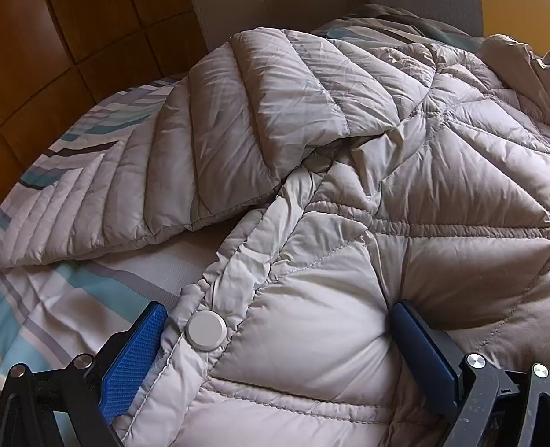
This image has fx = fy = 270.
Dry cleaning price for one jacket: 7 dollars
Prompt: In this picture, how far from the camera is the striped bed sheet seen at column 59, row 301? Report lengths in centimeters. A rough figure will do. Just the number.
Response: 15

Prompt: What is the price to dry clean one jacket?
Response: It costs 7 dollars to dry clean one jacket.

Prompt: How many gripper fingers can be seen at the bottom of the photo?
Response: There are two gripper fingers.

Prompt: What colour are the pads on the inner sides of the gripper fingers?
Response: Blue

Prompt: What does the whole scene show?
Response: A shiny quilted puffer jacket is spread out on striped fabric, with one sleeve stretching off to the left. Brown panels stand in the background, and two dark gripper fingers with blue pads reach in from the bottom corners.

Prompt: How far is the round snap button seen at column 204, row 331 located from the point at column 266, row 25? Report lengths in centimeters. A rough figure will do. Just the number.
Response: 144

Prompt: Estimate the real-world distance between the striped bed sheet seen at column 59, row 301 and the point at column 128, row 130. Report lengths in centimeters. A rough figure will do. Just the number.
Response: 25

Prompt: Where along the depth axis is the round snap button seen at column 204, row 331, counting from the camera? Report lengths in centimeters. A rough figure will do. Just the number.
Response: 9

